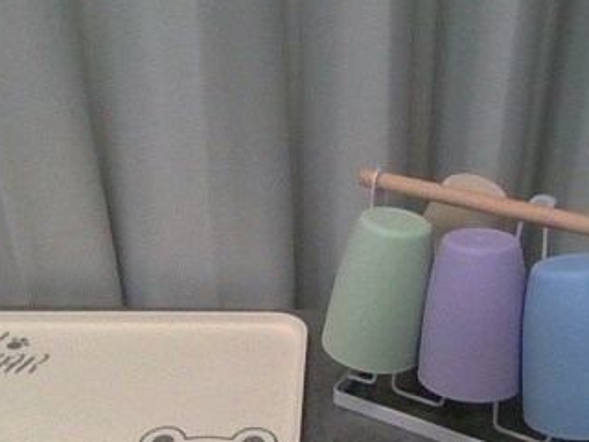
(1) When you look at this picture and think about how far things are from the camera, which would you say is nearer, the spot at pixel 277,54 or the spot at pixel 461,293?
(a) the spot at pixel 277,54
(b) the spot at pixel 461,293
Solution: b
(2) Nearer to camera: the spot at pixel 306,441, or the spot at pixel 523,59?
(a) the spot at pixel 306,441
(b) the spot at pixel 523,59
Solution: a
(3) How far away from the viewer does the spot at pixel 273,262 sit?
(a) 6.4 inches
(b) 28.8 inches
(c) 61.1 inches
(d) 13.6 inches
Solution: b
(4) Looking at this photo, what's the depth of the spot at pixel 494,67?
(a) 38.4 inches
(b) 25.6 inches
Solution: b
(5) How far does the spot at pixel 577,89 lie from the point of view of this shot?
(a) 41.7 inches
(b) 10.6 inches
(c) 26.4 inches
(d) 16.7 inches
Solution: c
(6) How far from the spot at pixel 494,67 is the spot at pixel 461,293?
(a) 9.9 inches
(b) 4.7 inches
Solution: a
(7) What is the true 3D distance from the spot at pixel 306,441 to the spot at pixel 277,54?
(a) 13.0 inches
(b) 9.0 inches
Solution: a
